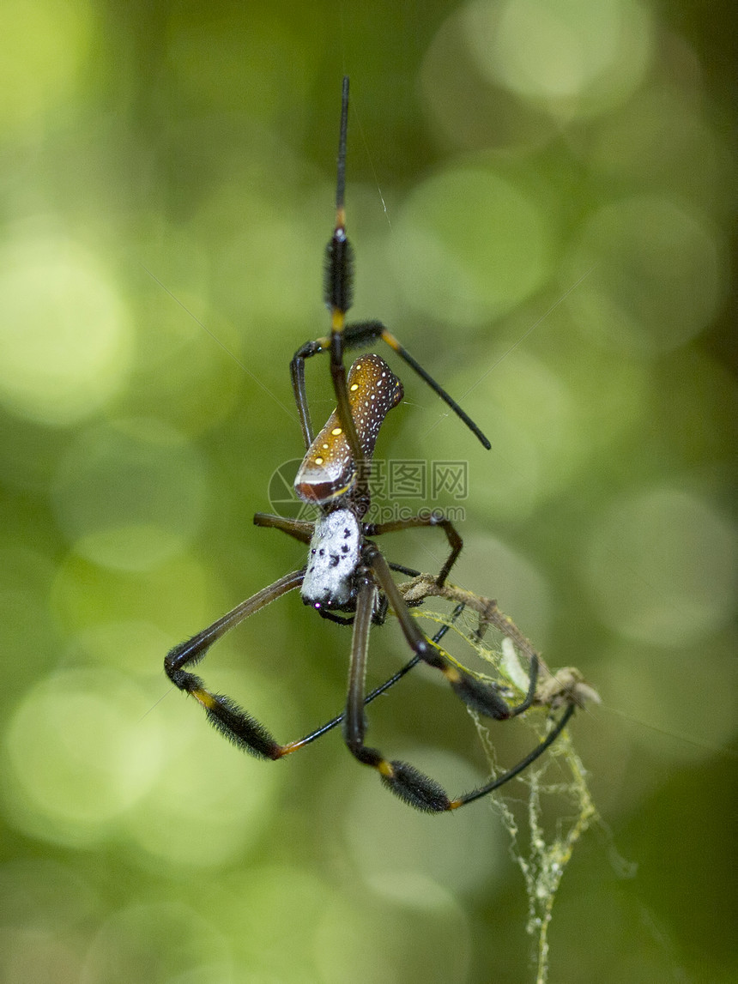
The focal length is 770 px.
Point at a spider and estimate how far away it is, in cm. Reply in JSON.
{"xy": [351, 550], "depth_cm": 8.9}
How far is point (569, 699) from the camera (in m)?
0.081
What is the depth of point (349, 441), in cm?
8.6
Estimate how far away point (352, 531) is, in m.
0.090
